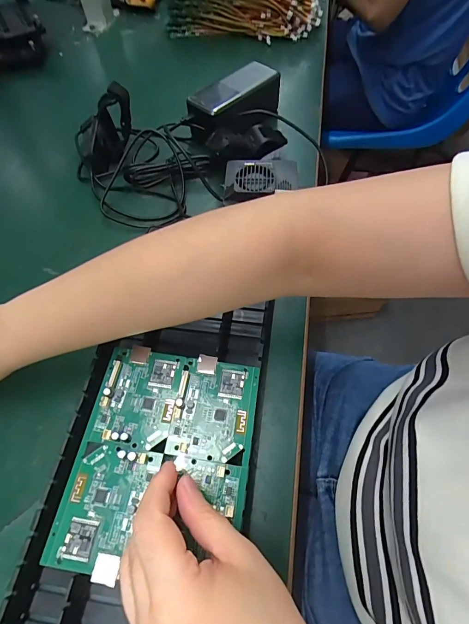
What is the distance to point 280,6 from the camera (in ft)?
1.826

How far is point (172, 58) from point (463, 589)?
2.629ft

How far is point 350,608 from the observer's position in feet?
1.060

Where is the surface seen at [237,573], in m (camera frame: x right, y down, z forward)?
(0.001, 0.122, 0.161)

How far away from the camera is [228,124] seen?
41.4 cm

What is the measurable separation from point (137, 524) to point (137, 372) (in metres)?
0.118

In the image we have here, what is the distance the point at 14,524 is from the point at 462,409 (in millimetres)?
323

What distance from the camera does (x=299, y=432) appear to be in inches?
10.92

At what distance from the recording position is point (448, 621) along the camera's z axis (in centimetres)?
20.4

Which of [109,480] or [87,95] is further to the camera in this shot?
[87,95]

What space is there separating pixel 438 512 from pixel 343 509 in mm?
126

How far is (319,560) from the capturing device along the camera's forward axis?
13.61 inches

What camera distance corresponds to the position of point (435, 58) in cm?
81.2

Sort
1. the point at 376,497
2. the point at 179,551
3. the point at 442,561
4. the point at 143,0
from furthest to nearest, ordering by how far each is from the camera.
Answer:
the point at 143,0
the point at 376,497
the point at 442,561
the point at 179,551

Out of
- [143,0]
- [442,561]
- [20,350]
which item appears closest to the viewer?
[442,561]

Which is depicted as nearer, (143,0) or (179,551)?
(179,551)

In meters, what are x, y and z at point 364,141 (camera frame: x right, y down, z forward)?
(0.344, -0.451, 0.912)

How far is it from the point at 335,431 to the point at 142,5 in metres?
0.798

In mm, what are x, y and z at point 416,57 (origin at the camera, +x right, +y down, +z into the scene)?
(427, -598, 809)

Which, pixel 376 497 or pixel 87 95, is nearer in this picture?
pixel 376 497

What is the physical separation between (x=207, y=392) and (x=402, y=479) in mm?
159

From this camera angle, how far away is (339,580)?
33.1cm

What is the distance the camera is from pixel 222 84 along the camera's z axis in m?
0.447
